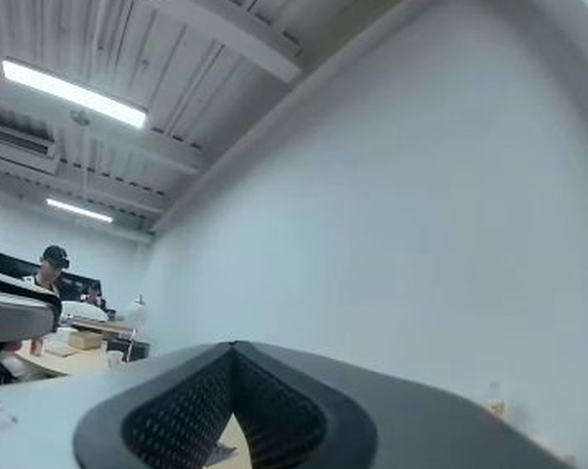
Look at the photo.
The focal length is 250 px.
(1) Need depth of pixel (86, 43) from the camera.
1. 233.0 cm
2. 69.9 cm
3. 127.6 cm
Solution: 3.
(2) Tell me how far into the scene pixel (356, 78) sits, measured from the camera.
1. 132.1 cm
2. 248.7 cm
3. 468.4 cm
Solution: 1.
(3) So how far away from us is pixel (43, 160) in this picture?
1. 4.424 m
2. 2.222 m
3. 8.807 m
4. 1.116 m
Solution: 2.
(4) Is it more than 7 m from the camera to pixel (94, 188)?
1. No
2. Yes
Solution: 1.
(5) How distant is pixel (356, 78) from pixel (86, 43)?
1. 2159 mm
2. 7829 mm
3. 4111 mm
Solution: 1.
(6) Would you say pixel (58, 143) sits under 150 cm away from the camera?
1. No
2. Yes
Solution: 1.
